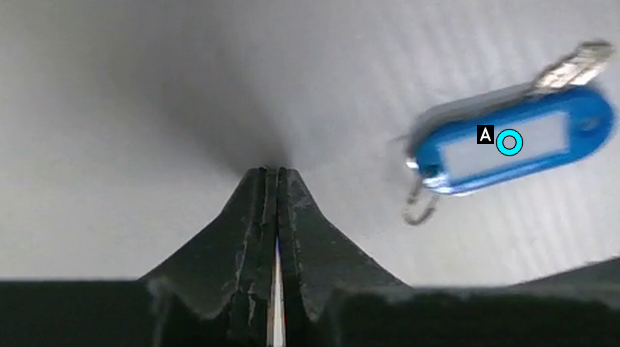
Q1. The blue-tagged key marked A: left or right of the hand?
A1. right

